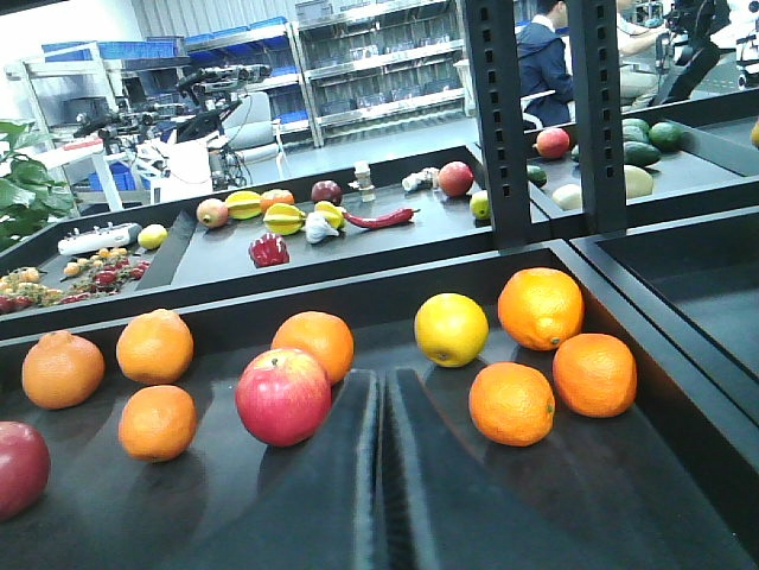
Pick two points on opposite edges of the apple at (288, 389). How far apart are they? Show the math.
True size ≈ 9.3 cm
Edges: (248, 430), (317, 361)
Size in the image = sqrt((317 - 248)^2 + (430 - 361)^2) = 98 px
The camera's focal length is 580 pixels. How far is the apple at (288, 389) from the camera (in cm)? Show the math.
Distance = focal length * true size / size in the image = 580 * 9.3 / 98 = 55.0 cm
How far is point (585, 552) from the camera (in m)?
0.060
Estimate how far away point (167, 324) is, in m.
0.761
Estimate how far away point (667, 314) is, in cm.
56.9
